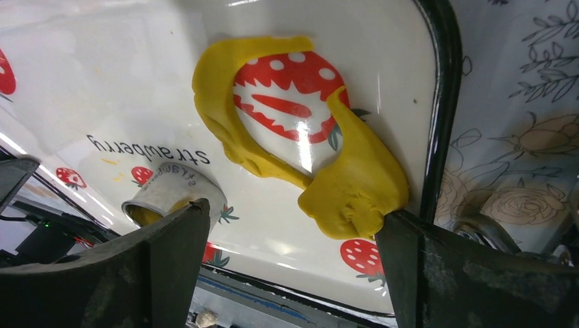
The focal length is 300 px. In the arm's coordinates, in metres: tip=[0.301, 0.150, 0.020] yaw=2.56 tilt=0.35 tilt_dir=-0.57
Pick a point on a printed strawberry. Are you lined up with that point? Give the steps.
Printed strawberry: pixel (67, 174)
Going straight down, the gripper lands at: (298, 185)
Error right in the picture ≈ -0.247 m
Error up in the picture ≈ -0.100 m, after correcting for the viewing angle (in raw pixels, the point is above the landing spot)
Picture right, in the arm's axes = (cos(yaw), sin(yaw)) = (cos(2.56), sin(2.56)) = (-0.836, 0.549)
Picture up, in the arm's axes = (-sin(yaw), cos(yaw)) = (-0.549, -0.836)
Move = error right · picture right + error up · picture up = -0.247 · (-0.836, 0.549) + (-0.100) · (-0.549, -0.836) = (0.261, -0.052) m
Goal = tip + move = (0.301, 0.150) + (0.261, -0.052) = (0.562, 0.098) m
Length of the move = √(0.261² + (-0.052)²) = 0.266 m
Lined up (within 0.02 m)? 0.266 ≥ 0.02, so no
